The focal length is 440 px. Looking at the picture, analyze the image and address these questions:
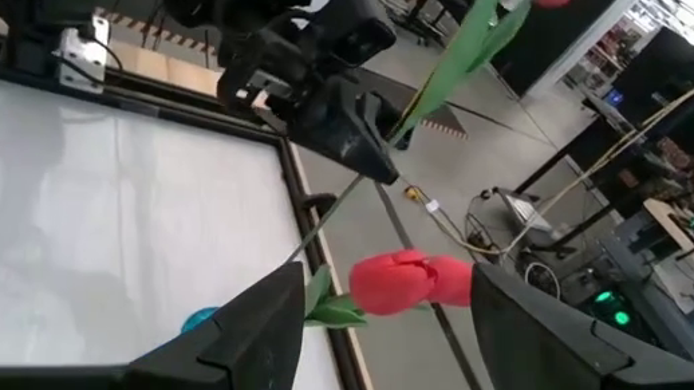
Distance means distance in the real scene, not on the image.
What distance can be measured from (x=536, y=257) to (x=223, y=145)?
286.5 cm

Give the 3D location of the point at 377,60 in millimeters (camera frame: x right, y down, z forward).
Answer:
(288, -1274, 4167)

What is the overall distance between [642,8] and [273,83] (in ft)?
19.746

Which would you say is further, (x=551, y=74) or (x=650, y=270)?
(x=551, y=74)

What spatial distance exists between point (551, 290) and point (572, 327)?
10.490ft

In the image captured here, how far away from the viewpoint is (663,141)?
260.5 centimetres

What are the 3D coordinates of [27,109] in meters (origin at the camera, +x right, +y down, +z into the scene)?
(-0.407, -0.109, 0.551)

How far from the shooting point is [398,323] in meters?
1.903

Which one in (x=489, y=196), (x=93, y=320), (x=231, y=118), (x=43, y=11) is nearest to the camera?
(x=93, y=320)

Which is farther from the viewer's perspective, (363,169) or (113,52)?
(113,52)

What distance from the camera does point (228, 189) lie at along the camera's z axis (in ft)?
2.142

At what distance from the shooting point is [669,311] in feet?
7.800

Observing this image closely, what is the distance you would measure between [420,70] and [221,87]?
4716 mm

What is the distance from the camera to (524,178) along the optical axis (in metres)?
4.219

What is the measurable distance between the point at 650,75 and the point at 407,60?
2446 mm

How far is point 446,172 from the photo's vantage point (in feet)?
11.068

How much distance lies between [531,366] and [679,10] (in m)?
6.012

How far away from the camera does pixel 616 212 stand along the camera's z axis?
2990 millimetres

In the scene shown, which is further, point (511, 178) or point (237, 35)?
point (511, 178)

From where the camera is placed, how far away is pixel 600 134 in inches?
115.21

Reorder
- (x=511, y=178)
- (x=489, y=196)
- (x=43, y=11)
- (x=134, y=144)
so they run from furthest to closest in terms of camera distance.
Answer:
(x=511, y=178) > (x=489, y=196) > (x=134, y=144) > (x=43, y=11)

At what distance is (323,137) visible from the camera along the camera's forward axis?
320 mm

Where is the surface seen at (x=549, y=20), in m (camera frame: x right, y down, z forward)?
(2.564, -2.198, 5.495)
